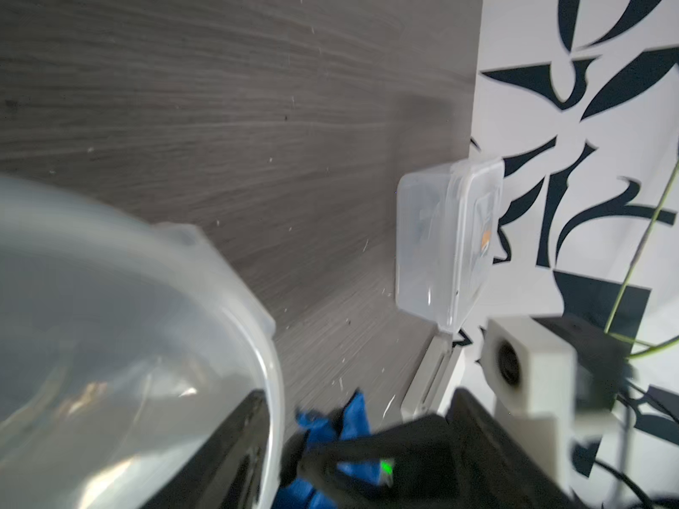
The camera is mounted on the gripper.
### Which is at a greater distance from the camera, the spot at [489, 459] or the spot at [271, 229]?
The spot at [271, 229]

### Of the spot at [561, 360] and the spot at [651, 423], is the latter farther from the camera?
Yes

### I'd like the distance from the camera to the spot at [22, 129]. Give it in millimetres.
97 millimeters

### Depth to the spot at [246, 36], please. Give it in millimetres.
146 millimeters

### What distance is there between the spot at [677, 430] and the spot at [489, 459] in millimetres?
731 millimeters

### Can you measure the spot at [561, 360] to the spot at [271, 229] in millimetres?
158 millimeters

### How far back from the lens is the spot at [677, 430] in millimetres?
478 millimeters

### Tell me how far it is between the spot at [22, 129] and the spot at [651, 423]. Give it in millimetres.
845 millimeters

